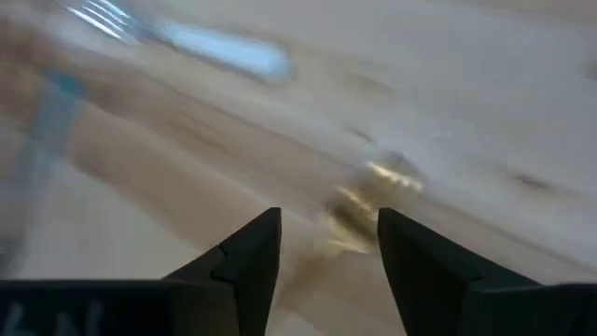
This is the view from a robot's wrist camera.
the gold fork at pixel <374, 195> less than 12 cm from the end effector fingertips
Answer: Yep.
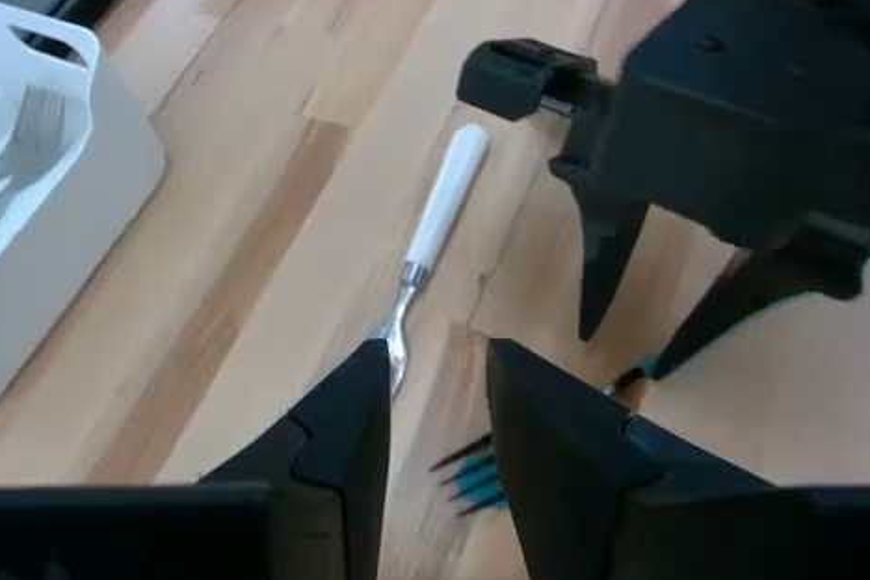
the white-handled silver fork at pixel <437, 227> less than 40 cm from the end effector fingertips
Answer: Yep.
